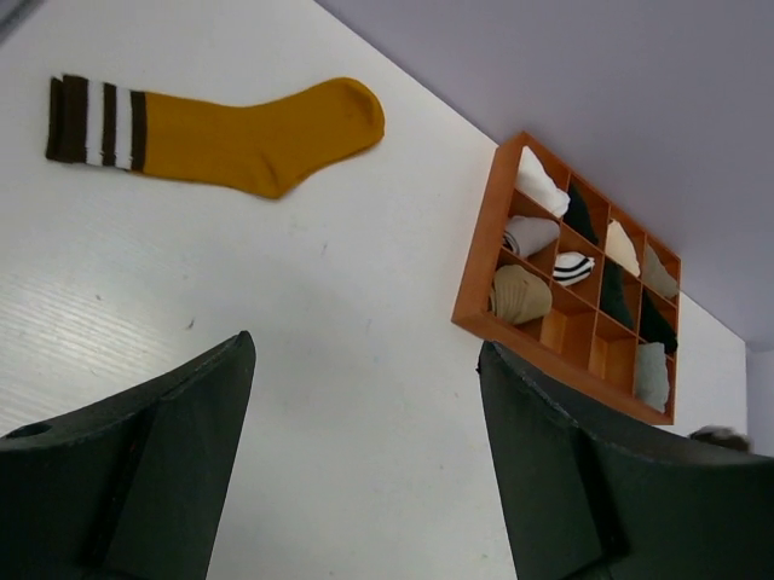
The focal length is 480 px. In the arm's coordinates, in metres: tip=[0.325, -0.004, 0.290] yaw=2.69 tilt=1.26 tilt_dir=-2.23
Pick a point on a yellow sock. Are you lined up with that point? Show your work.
Yellow sock: pixel (259, 150)
Going straight down, the gripper lands at: (198, 406)
Error right in the image ≈ 0.022 m
Error up in the image ≈ 0.236 m
Image right, in the arm's axes = (cos(yaw), sin(yaw)) = (cos(2.69), sin(2.69)) = (-0.900, 0.436)
Image up, in the arm's axes = (-sin(yaw), cos(yaw)) = (-0.436, -0.900)
Move = error right * image right + error up * image up = 0.022 * (-0.900, 0.436) + 0.236 * (-0.436, -0.900) = (-0.123, -0.203) m
Goal = tip + move = (0.325, -0.004) + (-0.123, -0.203) = (0.202, -0.207) m
Length of the move = sqrt((-0.123)^2 + (-0.203)^2) = 0.237 m
Lined up (within 0.02 m)? 0.237 >= 0.02, so no
